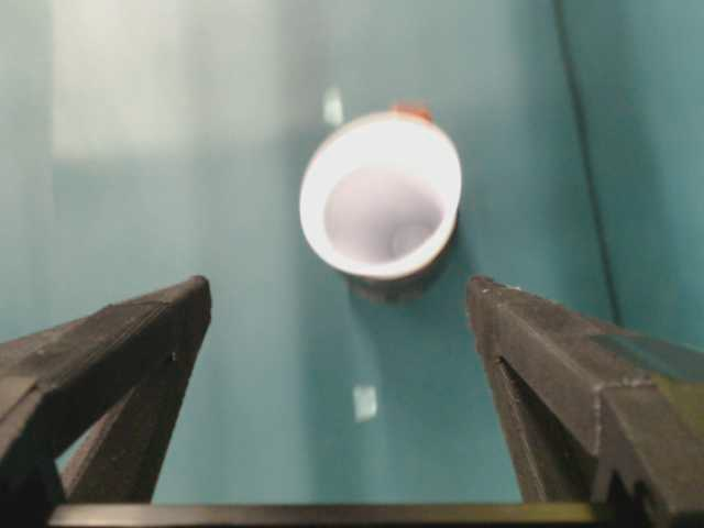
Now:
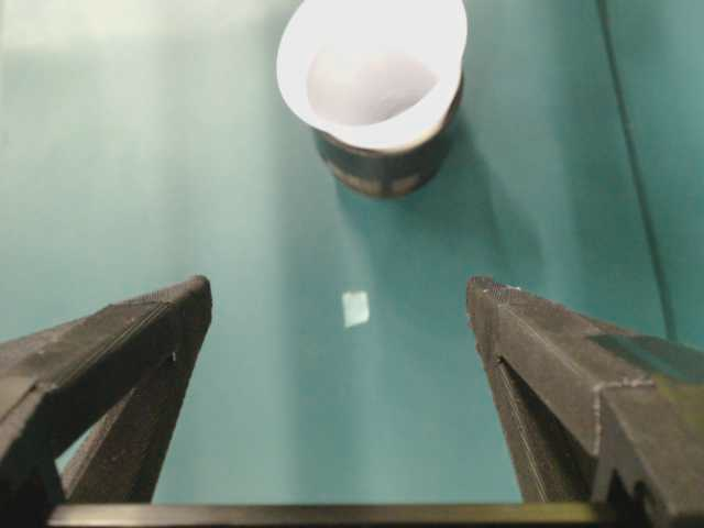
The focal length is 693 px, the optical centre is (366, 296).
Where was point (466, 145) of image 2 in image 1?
[465, 256]
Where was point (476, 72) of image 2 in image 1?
[474, 188]
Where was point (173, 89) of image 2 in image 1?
[204, 198]
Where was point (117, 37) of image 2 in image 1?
[154, 148]
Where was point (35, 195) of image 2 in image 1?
[81, 292]
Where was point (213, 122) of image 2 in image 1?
[240, 229]
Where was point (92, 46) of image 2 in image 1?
[132, 156]
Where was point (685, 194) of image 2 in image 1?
[657, 303]
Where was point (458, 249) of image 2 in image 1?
[456, 350]
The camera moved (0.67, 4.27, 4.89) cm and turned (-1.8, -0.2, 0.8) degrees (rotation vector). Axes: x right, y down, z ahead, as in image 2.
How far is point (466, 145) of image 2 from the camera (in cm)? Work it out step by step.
Same point in image 1: (465, 256)
Lens distortion: small
Corrected for the turn = (465, 256) rotated by (1.8, 0.2, -0.8) degrees = (467, 233)
Shift in y = 233 - 145 = 88 px
Pixels from centre = 233 - 296 = -63 px
Depth = (focal length * move down - pixels from centre * move ahead) / shift = (693 * 4.27 - (-63) * 4.89) / 88 = (2959.11 - (-308.07)) / 88 = 3267.18 / 88 = 37.1 cm
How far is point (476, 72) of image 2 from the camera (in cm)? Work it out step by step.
Same point in image 1: (474, 188)
Lens distortion: small
Corrected for the turn = (474, 188) rotated by (1.8, 0.2, -0.8) degrees = (475, 164)
Shift in y = 164 - 72 = 92 px
Pixels from centre = 164 - 296 = -132 px
Depth = (focal length * move down - pixels from centre * move ahead) / shift = (693 * 4.27 - (-132) * 4.89) / 92 = (2959.11 - (-645.48)) / 92 = 3604.59 / 92 = 39.2 cm
